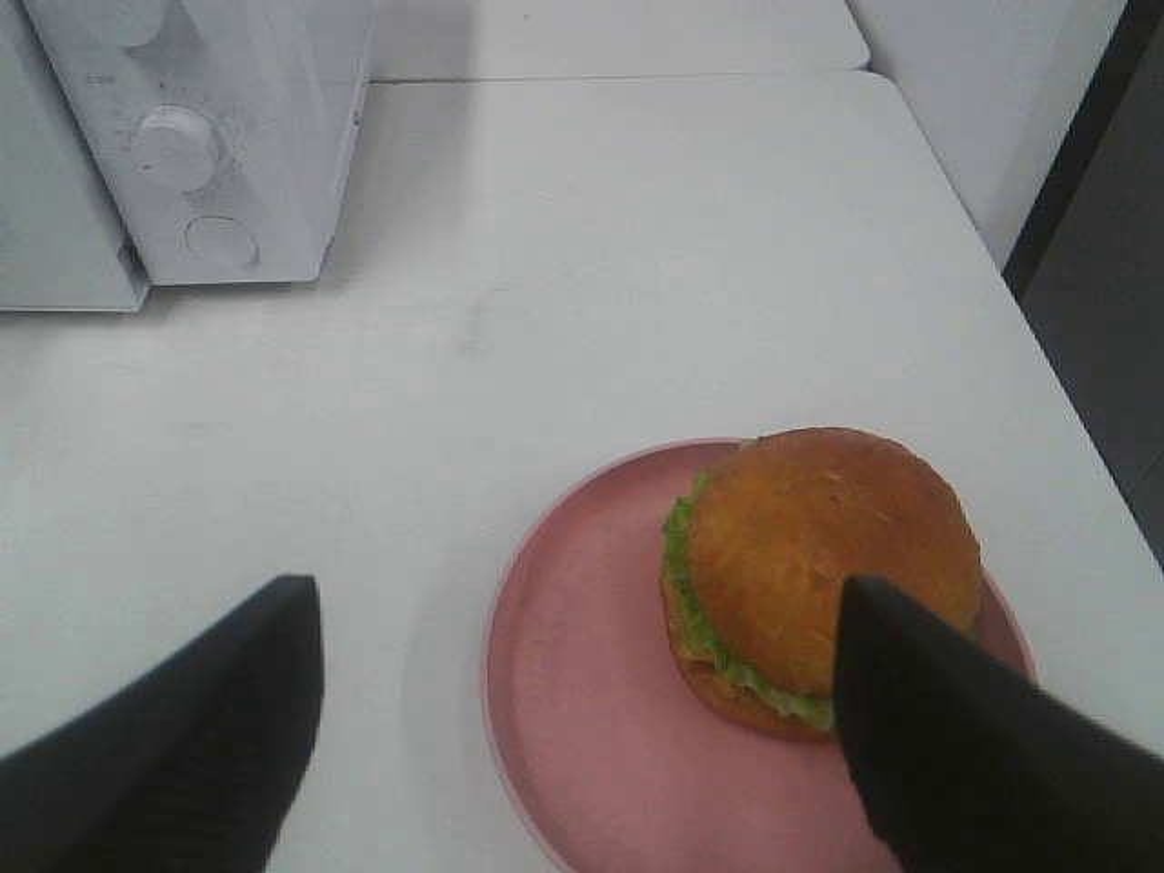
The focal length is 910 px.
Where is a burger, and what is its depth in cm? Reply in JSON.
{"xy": [819, 555], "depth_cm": 29.4}
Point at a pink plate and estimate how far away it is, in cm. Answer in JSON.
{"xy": [582, 692], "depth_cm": 36.4}
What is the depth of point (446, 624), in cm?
39.1
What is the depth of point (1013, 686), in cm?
9.1
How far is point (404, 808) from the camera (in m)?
0.342
